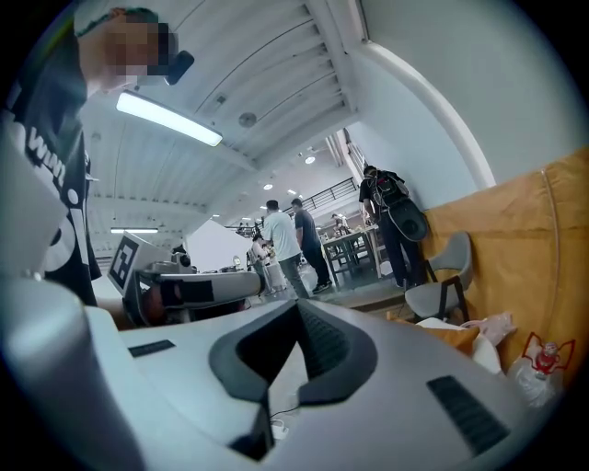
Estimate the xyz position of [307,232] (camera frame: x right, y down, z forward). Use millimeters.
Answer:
(225, 13, 2399)

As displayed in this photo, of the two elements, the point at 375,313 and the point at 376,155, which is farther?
the point at 376,155

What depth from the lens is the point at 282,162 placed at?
7.567 feet

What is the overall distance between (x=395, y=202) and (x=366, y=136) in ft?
4.684

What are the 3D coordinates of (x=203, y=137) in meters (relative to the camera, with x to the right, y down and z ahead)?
(-1.019, -1.054, 1.212)

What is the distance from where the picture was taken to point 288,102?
144.0 cm

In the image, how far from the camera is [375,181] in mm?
1384

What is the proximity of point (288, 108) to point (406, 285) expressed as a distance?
2.718 meters

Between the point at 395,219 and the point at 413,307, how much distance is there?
87.1 cm

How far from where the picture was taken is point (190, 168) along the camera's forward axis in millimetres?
1902

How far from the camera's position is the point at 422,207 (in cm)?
114.8

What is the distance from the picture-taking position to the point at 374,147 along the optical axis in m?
1.832

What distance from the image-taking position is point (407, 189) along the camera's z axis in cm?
124.0

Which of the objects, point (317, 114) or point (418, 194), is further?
point (317, 114)

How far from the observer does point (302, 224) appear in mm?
2384

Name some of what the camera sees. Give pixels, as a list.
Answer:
- cushion (453, 336)

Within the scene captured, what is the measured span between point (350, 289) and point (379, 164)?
2.089 m

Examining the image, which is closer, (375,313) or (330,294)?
(375,313)
